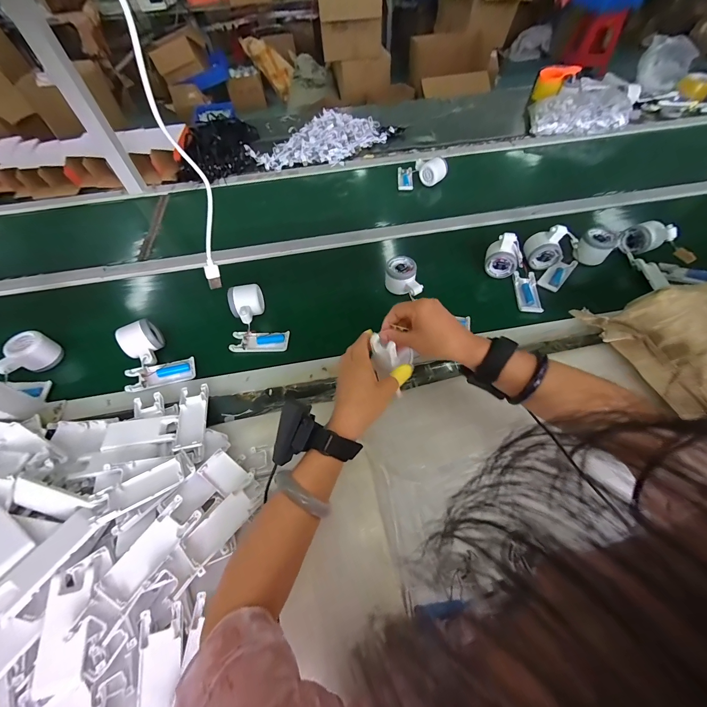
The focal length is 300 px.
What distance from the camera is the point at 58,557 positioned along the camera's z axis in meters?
0.336

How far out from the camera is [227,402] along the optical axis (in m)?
0.485

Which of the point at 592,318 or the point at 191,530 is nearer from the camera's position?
the point at 191,530

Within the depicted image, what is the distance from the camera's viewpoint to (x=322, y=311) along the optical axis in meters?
0.880

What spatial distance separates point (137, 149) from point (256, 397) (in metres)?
0.903

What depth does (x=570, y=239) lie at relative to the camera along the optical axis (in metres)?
0.585

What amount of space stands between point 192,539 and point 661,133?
1662mm

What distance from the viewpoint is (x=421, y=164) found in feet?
2.645

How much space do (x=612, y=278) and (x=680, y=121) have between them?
0.844m

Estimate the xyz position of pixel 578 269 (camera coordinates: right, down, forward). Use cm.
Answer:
(46.0, -17.1, 61.8)

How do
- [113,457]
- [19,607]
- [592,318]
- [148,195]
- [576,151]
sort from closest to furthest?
[19,607] → [113,457] → [592,318] → [148,195] → [576,151]

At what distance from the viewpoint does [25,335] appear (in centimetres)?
52.3

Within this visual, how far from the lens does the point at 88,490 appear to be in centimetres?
40.1

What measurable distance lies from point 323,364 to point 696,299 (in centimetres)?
50.3

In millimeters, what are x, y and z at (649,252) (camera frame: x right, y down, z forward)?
(611, -210, 624)

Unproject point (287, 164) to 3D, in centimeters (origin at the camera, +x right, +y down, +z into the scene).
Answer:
(-19.8, -56.6, 90.3)

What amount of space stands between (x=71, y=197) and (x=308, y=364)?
0.949m

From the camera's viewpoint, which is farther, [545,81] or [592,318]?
[545,81]

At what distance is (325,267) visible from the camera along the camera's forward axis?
857 mm

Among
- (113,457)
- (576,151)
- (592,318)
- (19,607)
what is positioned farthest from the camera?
(576,151)

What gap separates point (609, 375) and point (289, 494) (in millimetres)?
518

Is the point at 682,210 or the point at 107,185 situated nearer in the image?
the point at 107,185

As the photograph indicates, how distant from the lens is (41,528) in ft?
1.162
